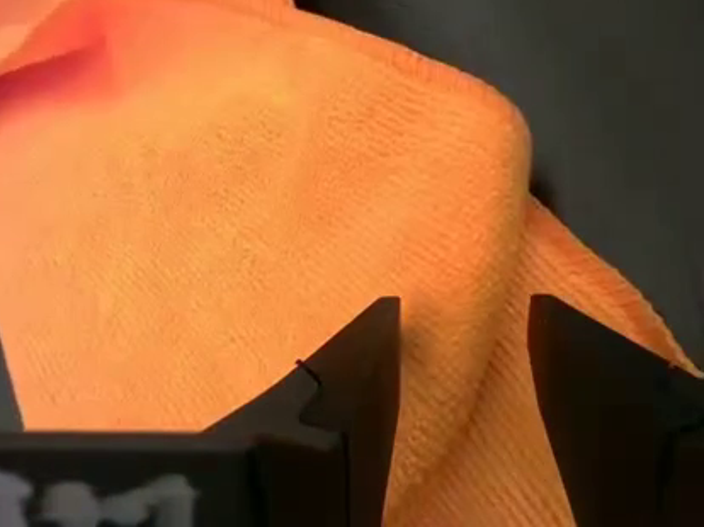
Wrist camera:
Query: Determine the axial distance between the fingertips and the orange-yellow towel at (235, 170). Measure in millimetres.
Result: 50 mm
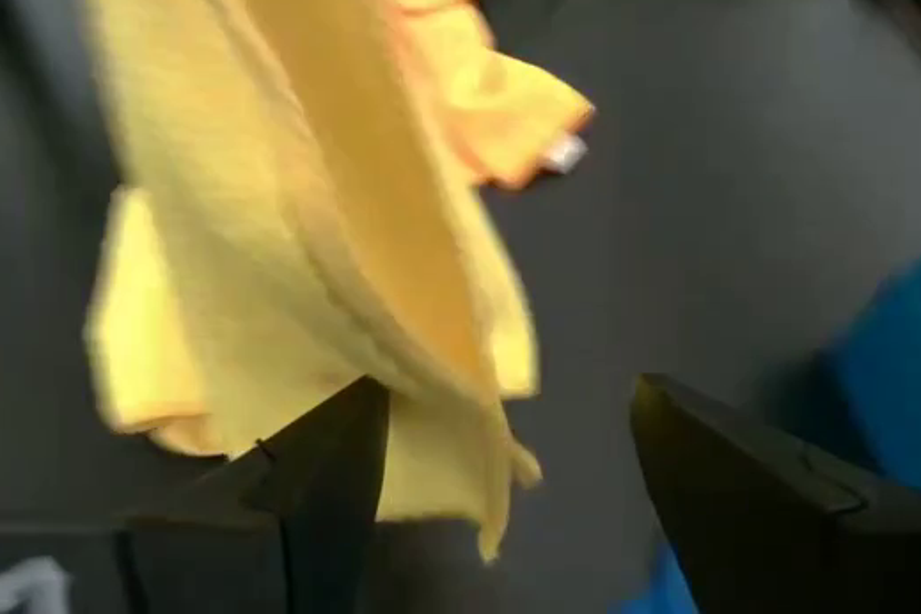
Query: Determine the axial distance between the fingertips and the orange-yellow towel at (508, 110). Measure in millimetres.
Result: 245 mm
